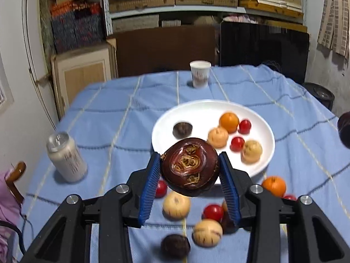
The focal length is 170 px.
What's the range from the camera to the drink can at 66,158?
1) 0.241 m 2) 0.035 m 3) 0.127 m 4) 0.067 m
1) 0.241 m
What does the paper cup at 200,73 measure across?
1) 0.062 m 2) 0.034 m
1) 0.062 m
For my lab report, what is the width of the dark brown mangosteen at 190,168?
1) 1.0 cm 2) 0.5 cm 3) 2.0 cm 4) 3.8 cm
4) 3.8 cm
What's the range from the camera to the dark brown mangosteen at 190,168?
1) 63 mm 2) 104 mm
2) 104 mm
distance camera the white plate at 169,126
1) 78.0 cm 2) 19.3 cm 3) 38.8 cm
3) 38.8 cm
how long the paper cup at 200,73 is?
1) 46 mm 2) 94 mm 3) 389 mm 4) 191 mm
2) 94 mm
